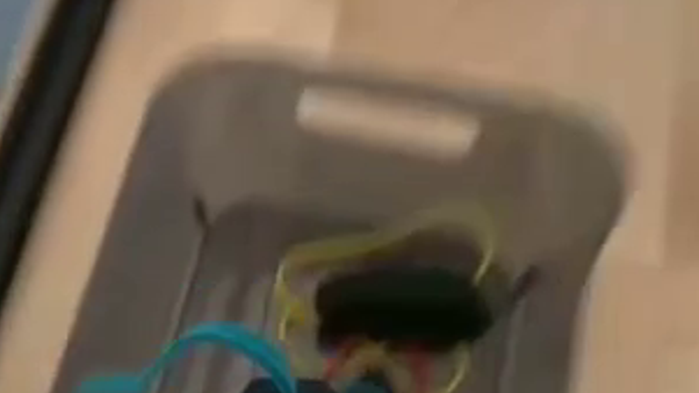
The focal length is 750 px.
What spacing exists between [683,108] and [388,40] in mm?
120

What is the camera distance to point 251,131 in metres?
0.26

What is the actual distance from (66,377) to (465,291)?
0.483 ft

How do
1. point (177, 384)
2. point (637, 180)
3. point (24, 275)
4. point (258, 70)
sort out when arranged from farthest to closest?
point (637, 180)
point (24, 275)
point (177, 384)
point (258, 70)

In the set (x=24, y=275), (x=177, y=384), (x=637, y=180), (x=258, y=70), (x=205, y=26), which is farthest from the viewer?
(x=205, y=26)

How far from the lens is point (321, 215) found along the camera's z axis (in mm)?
294

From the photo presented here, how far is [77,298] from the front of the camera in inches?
10.90

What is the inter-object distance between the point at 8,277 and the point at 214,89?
0.387ft

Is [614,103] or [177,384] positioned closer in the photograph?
[177,384]

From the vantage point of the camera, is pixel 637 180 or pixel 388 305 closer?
pixel 388 305

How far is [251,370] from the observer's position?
26.6 cm

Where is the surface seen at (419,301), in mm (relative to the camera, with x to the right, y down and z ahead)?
(23, 37, 272)

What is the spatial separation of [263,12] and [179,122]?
0.12 metres

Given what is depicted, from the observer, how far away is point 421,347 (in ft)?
0.89

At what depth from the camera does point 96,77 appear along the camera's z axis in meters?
0.33

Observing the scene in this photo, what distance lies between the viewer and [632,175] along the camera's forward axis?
31.5 cm

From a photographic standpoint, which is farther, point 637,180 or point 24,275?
point 637,180

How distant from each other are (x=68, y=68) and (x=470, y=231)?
180 millimetres

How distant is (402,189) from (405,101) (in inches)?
1.75

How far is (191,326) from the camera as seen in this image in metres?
0.27

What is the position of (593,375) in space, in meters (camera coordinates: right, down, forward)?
(0.085, 0.064, 0.278)

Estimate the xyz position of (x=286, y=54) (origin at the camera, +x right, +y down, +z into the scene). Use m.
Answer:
(-0.029, -0.061, 0.335)

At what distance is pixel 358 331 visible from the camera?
0.27m
